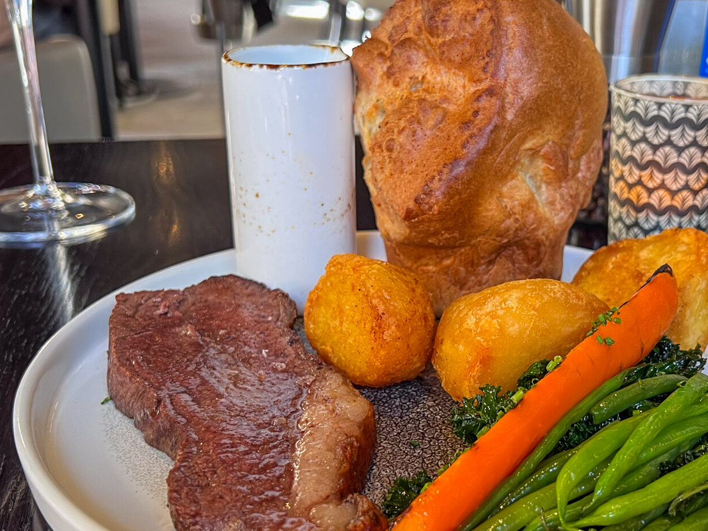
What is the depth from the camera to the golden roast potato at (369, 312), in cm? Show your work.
Edge pixels: (366, 257), (366, 386)
Physical size parallel to the image plane ≈ 4.5 cm
Size in pixels = 386 − 257 = 129 px
Focal length ≈ 770 px
Depth = focal length × physical size / size in pixels = 770 × 4.5 / 129 = 26.9 cm
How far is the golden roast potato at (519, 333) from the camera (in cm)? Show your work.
Edge pixels: (432, 363), (608, 306)
Physical size parallel to the image plane ≈ 6.1 cm
Size in pixels = √((608 − 432)² + (363 − 306)²) = 185 px
Depth = focal length × physical size / size in pixels = 770 × 6.1 / 185 = 25.4 cm
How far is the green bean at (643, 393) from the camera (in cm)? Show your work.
Edge pixels: (590, 414), (681, 374)
Physical size parallel to the image plane ≈ 3.0 cm
Size in pixels = √((681 − 590)² + (414 − 374)²) = 99 px
Depth = focal length × physical size / size in pixels = 770 × 3.0 / 99 = 23.3 cm
